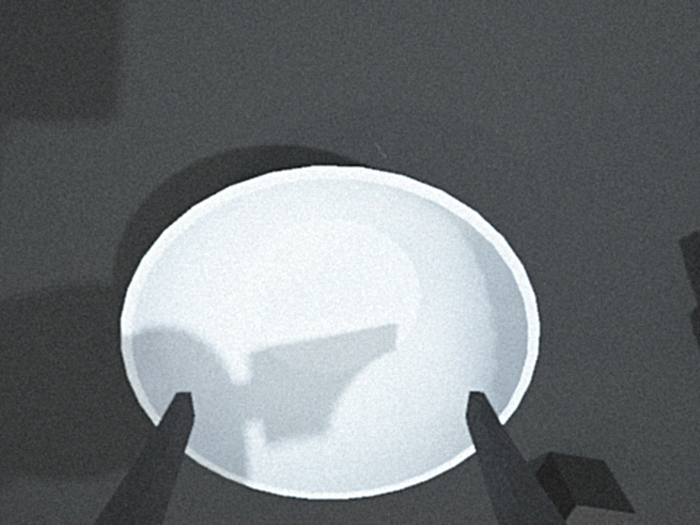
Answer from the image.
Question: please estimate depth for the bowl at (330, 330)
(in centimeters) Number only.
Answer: 19.0

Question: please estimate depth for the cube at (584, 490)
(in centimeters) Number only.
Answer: 21.8

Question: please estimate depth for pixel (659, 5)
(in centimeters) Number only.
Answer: 14.5

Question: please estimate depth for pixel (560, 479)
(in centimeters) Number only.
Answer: 22.3

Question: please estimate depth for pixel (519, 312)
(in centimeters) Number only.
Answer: 14.9

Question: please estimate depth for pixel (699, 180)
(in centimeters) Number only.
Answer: 17.1

